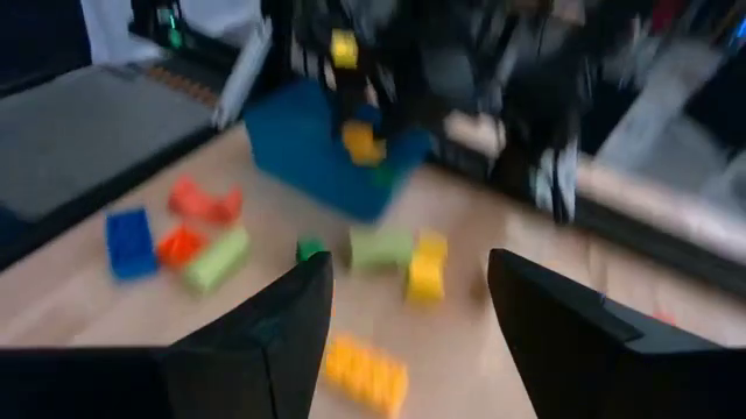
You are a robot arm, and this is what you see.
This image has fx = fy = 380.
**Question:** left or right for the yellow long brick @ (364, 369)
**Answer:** left

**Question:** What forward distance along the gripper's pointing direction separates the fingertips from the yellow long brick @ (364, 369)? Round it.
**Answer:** 13 centimetres

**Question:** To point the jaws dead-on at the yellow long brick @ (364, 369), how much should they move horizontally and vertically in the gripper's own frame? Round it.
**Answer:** left: 2 centimetres, then down: 15 centimetres

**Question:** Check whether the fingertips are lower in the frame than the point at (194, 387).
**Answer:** no

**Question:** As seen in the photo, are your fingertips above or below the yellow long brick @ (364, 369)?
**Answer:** above

